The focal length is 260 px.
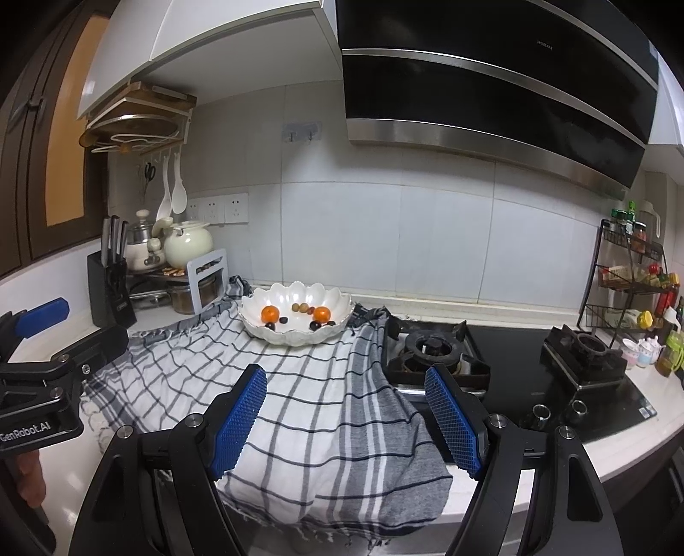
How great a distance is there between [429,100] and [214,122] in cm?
65.1

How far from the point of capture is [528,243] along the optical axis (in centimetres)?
64.0

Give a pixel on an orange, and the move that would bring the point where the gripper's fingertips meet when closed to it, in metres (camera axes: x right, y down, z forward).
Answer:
[270, 313], offset (-0.191, 0.014, 0.521)

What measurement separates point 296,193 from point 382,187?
244mm

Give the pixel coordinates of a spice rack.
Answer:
(633,278)

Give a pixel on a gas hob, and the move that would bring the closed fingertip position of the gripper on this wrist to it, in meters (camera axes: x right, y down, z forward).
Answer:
(436, 347), offset (0.183, 0.071, 0.375)

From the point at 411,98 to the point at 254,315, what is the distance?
0.646m

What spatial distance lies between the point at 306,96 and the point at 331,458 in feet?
2.741

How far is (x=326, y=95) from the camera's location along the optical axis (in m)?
0.580

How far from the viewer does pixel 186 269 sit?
0.672 m

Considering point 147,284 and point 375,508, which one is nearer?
point 375,508

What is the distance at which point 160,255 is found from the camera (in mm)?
688

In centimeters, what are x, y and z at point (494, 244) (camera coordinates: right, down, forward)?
(42.8, -14.1, 66.3)

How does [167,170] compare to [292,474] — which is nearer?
[292,474]

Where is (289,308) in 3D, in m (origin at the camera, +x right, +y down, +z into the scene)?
(-0.160, 0.040, 0.736)

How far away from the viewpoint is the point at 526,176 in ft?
1.869

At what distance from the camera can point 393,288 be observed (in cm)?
76.1

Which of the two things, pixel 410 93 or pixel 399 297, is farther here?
pixel 399 297

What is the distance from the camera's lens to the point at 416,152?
61.1cm

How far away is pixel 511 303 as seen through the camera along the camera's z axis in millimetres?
715
